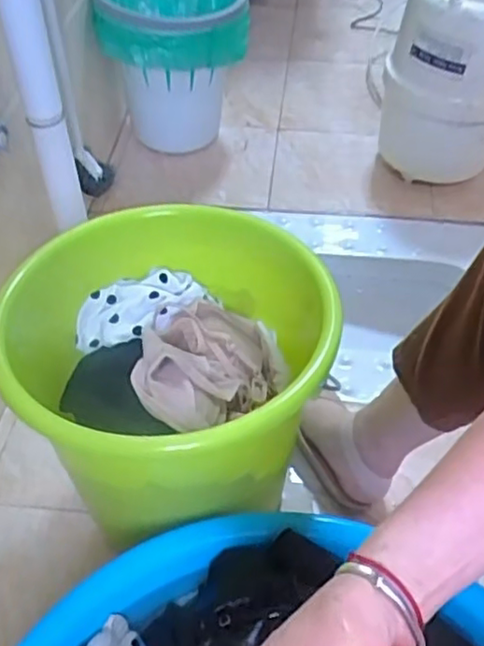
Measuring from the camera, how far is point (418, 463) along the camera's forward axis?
82.8 cm

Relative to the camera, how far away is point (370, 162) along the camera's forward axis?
138.6 cm

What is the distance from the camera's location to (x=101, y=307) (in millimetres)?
735

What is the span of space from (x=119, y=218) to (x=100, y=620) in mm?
394

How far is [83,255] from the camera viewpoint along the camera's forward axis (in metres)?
0.713

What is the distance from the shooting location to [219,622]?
0.530 m

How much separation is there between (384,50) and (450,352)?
1.226 meters

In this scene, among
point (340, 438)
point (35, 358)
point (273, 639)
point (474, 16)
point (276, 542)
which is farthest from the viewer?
point (474, 16)

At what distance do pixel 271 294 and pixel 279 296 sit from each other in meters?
0.010

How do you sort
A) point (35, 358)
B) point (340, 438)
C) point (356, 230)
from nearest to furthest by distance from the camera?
point (35, 358) < point (340, 438) < point (356, 230)

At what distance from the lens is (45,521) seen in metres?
0.780

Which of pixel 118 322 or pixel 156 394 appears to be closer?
pixel 156 394

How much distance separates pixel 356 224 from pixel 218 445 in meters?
0.760

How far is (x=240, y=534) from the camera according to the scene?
1.957 feet

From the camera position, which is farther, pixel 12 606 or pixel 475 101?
pixel 475 101

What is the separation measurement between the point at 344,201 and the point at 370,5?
817 millimetres

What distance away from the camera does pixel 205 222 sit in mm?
711

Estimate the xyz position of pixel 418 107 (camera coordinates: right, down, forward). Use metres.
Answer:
(0.295, -0.359, 1.140)

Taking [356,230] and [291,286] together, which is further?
[356,230]

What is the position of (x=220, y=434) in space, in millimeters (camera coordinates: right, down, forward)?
(-17, 88, 519)

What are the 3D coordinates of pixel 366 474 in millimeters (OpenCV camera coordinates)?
(149, 181, 777)

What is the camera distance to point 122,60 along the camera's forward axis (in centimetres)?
112.5

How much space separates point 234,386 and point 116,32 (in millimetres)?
715
